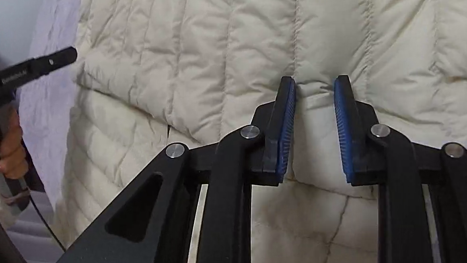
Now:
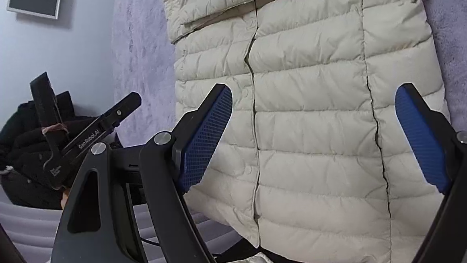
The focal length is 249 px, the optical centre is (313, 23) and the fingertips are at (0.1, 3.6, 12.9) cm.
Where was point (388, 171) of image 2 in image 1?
out of view
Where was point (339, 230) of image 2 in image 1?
out of view
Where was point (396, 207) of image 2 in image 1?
out of view
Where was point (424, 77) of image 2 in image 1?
out of view
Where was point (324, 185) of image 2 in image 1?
out of view
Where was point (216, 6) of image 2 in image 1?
[119, 91]
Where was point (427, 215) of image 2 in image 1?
out of view
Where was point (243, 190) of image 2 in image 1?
out of view
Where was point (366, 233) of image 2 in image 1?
out of view
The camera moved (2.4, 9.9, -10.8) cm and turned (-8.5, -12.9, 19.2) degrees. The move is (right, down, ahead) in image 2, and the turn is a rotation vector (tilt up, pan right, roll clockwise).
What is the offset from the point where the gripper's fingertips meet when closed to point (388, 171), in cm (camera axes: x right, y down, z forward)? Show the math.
In image 1: out of view, so can't triangulate
Depth ≈ 17.0 cm
Right of the camera ≈ 6.1 cm
Down from the camera ≈ 12.1 cm
Offset = (right, down, depth) - fingertips = (6.1, 12.1, 17.0) - (0.1, 3.6, 12.9) = (6.0, 8.5, 4.1) cm
Would the fingertips close on that exact spot? no
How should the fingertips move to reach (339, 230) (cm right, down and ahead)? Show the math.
In image 1: out of view, so can't triangulate
Depth ≈ 16.9 cm
Right of the camera ≈ 2.3 cm
Down from the camera ≈ 19.0 cm
Offset = (right, down, depth) - fingertips = (2.3, 19.0, 16.9) - (0.1, 3.6, 12.9) = (2.2, 15.4, 4.0) cm
Would the fingertips close on that exact spot? no
